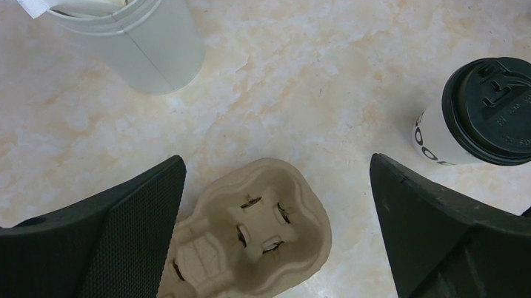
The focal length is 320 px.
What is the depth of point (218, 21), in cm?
40.1
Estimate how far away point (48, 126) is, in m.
0.36
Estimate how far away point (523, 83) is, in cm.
25.1
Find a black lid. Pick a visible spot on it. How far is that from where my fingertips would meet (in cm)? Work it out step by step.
Where the fingertips would meet: at (277, 162), depth ≈ 14.9 cm
Black lid: at (501, 102), depth ≈ 24.8 cm
Forward = object depth − fingertip depth = 24.8 − 14.9 = 9.9 cm
Right of the fingertips ≈ 17.6 cm
Down from the fingertips ≈ -3.4 cm
Total distance = √(forward² + right² + down²) = √(9.9² + 17.6² + (-3.4)²) = 20.5 cm
